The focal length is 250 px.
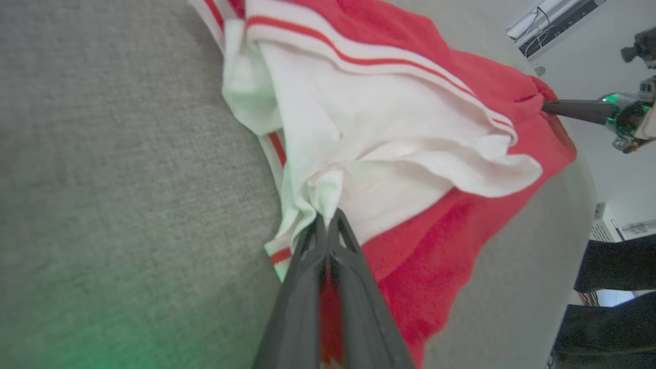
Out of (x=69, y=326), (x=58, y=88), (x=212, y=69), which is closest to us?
(x=69, y=326)

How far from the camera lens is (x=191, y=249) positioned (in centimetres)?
9.1

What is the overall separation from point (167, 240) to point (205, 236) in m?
0.012

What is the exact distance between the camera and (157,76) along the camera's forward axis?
0.112 meters

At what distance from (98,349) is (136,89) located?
0.096m

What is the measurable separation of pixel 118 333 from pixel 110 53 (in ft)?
0.372

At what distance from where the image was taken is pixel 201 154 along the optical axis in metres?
0.106

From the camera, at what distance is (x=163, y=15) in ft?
0.422

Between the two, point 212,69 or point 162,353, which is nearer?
point 162,353

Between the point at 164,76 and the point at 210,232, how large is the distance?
7.6 cm

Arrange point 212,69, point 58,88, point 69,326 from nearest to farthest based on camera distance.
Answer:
point 69,326 < point 58,88 < point 212,69

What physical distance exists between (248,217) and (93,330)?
5.7 cm

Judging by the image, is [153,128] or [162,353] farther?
[153,128]

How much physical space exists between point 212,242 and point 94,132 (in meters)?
0.062

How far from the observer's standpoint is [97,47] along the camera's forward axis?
0.107 m

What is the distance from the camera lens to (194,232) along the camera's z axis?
9.3 cm

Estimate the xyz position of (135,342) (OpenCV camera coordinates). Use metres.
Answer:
(-0.059, 0.051, 0.075)

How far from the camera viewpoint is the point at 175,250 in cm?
8.9

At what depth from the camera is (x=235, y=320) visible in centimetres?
8.8

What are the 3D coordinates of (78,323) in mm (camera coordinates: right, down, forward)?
(-74, 44, 71)

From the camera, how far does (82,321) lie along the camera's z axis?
72 millimetres

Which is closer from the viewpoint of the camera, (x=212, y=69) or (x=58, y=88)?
(x=58, y=88)

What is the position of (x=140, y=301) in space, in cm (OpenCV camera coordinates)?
(-6.0, 4.0, 8.0)
